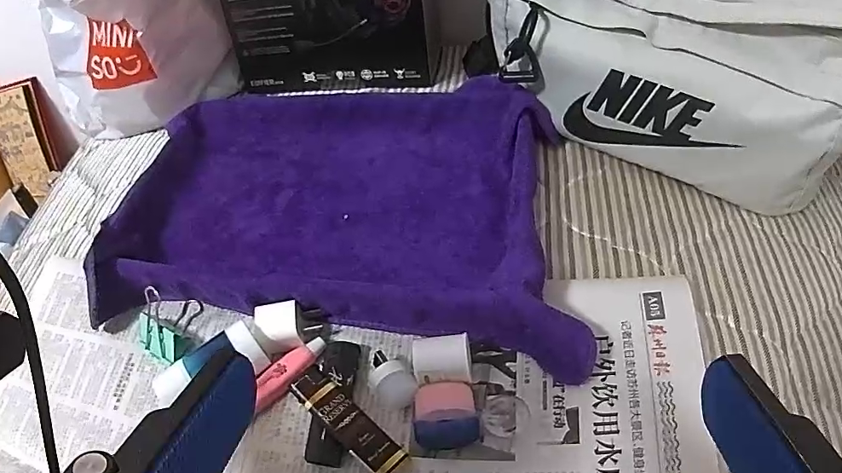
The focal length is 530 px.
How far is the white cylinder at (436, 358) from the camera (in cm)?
29.5
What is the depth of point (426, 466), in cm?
26.3
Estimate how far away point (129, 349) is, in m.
0.313
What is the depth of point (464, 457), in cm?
26.6
